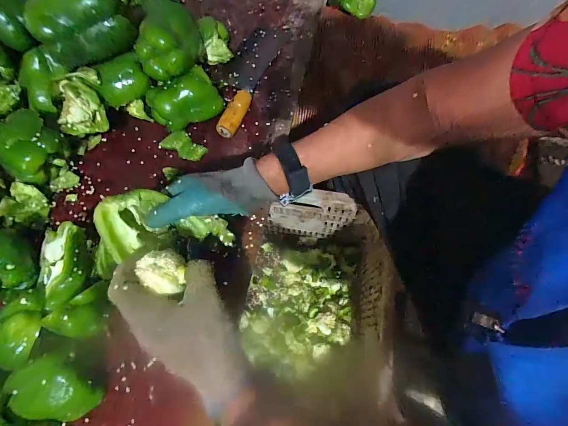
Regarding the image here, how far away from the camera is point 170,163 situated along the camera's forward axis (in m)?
0.480

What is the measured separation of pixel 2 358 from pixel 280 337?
0.448m

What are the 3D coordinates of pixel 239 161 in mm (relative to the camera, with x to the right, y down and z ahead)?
(-71, -83, 487)

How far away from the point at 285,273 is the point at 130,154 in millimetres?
423

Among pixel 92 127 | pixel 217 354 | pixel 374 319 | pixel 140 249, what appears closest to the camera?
pixel 217 354

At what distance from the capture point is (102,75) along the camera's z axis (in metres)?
0.450

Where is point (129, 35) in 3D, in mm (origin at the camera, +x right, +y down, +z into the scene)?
(-212, -244, 417)

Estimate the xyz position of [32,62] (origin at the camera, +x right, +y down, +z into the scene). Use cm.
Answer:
(-35.1, -21.0, 42.4)

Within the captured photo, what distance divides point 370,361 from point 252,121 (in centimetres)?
44.4

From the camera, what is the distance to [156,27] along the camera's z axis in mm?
405

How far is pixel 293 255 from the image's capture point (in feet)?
2.393

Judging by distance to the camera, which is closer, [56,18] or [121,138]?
[56,18]

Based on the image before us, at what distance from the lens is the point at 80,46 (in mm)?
412

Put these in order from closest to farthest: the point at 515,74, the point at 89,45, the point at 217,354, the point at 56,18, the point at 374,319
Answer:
the point at 515,74, the point at 217,354, the point at 56,18, the point at 89,45, the point at 374,319

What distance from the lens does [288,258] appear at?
2.389ft

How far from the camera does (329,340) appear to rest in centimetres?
62.4

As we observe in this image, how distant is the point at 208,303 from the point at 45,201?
1.140 feet

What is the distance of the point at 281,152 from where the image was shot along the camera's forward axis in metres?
0.502

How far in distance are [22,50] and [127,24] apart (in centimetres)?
16.0

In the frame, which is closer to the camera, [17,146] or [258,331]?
[17,146]

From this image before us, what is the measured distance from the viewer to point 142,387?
1.207ft

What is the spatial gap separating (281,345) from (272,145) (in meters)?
0.416
